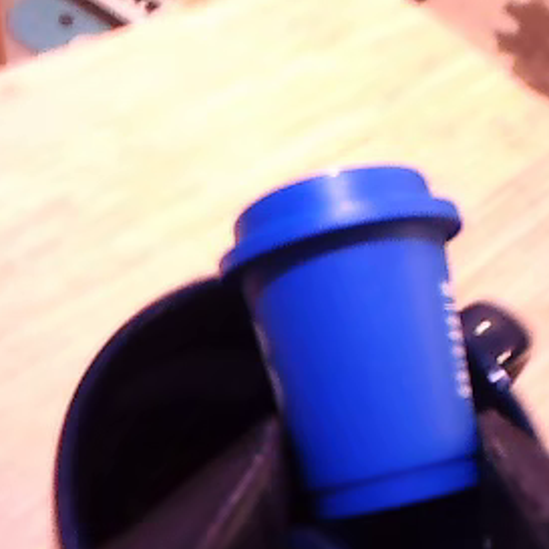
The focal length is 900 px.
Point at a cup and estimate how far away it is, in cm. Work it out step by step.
Pixel: (338, 262)
Opposite edges: (322, 175), (409, 503)
Apparent size = √((409 - 322)² + (503 - 175)²) = 339 px
Real size ≈ 4.3 cm
Depth = focal length · real size / apparent size = 900 · 4.3 / 339 = 11.4 cm
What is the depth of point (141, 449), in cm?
16.9
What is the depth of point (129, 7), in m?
1.472
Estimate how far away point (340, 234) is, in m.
0.117
